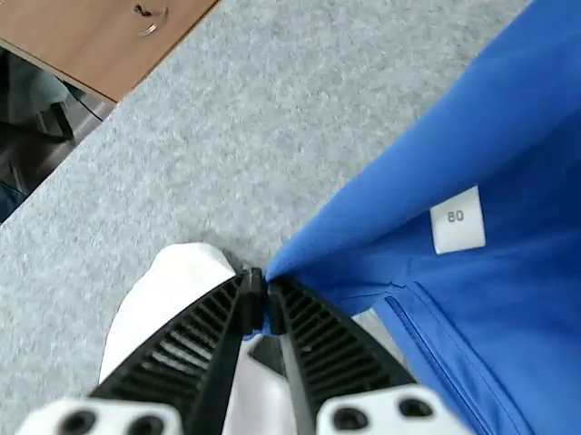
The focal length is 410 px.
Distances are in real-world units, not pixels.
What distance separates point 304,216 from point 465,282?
0.400ft

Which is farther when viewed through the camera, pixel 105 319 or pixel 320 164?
pixel 105 319

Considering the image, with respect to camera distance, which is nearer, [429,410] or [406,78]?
[429,410]

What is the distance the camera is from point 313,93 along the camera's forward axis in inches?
12.79

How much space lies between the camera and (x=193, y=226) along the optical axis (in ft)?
1.190

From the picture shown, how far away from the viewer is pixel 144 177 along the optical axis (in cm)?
40.2

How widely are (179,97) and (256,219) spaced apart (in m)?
0.152

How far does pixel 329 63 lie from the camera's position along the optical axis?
32.2cm

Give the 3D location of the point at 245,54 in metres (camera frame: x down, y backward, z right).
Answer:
(-0.139, -0.365, -0.030)

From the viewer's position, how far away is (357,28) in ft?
1.039

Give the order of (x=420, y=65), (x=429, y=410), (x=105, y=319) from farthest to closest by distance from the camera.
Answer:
1. (x=105, y=319)
2. (x=420, y=65)
3. (x=429, y=410)

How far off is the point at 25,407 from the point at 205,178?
0.330m

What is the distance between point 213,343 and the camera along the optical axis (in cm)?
9.7

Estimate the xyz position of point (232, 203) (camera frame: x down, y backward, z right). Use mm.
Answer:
(-7, -347, -39)

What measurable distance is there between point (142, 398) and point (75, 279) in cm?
40.0

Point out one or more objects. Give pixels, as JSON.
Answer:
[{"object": "white size tag", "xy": [455, 220]}]

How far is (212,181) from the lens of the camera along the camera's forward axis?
360mm

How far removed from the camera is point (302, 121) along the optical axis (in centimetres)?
32.6
